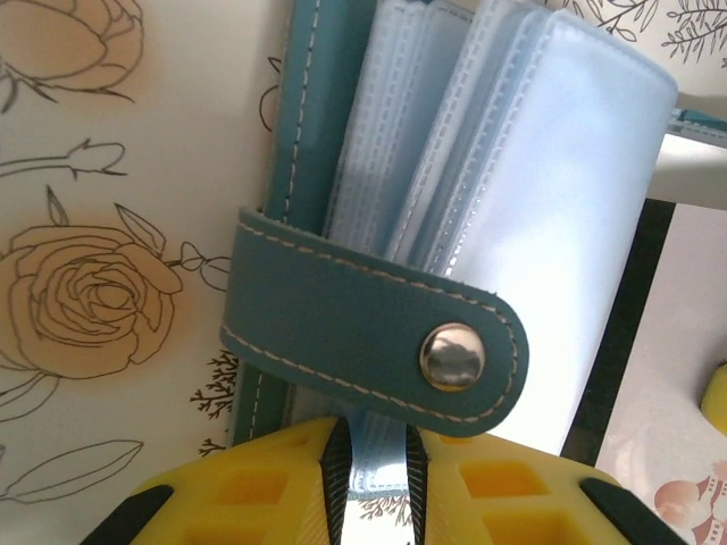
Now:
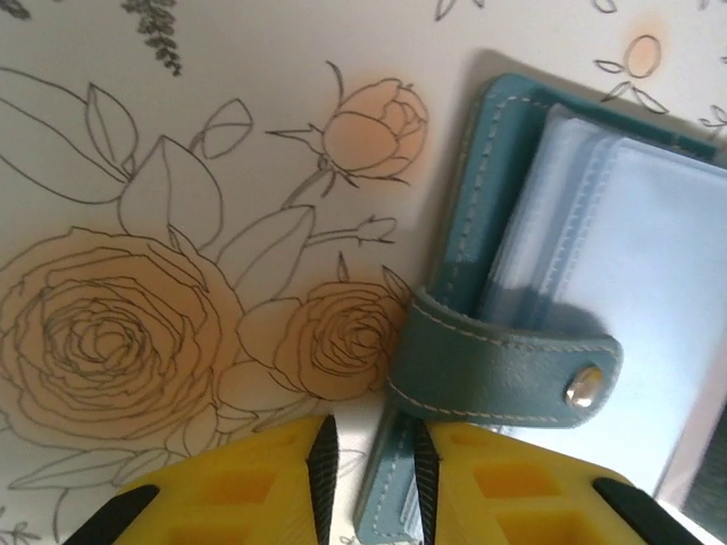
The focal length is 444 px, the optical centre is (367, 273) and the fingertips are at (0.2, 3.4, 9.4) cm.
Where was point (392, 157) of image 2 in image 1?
[100, 63]
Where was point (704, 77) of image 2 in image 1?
out of view
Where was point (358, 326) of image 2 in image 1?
[96, 282]
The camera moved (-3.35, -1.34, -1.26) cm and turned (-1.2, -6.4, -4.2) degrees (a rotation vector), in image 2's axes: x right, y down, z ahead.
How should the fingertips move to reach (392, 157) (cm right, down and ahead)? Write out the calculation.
Match in image 1: (100, 63)
Lens distortion: small
Without the rotation = (100, 63) rotated by (1.2, 6.4, 4.2) degrees = (176, 47)
Shift in x = 176 - 392 = -216 px
Pixels from centre = 176 - 367 = -191 px
Depth = (focal length × move right - pixels from centre × move ahead) / shift = (444 × (-3.35) - (-191) × (-1.26)) / (-216) = (-1487.4 - 240.66) / (-216) = -1728.06 / (-216) = 8.0 cm
Right of the camera = (x - centre x) × depth / focal length = (392 - 367) × 8.0 / 444 = 0.5 cm
Down from the camera = (y - centre y) × depth / focal length = (157 - 273) × 8.0 / 444 = -2.1 cm
From the fingertips = (right, down, depth) - fingertips = (0.5, -2.1, 8.0) - (0.2, 3.4, 9.4) = (0.3, -5.5, -1.4) cm
Between the fingers? no
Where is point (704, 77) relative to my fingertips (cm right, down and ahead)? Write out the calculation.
Match in image 1: out of view, so can't triangulate
Depth ≈ 9.5 cm
Right of the camera = (x - centre x) × depth / focal length = (704 - 367) × 9.5 / 444 = 7.2 cm
Down from the camera = (y - centre y) × depth / focal length = (77 - 273) × 9.5 / 444 = -4.2 cm
From the fingertips = (right, down, depth) - fingertips = (7.2, -4.2, 9.5) - (0.2, 3.4, 9.4) = (7.0, -7.6, 0.1) cm
Between the fingers? no
